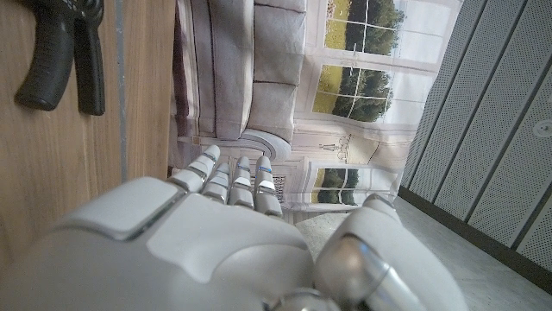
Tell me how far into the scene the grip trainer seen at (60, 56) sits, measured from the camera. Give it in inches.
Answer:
about 7.3 in
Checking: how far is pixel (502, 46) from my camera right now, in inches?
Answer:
about 41.7 in
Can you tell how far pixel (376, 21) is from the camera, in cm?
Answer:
about 59.0 cm
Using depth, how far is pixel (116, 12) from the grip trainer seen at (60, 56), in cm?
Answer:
about 15.5 cm
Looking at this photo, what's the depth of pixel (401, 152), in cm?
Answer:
about 76.3 cm
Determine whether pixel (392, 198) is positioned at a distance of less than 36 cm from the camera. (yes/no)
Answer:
no
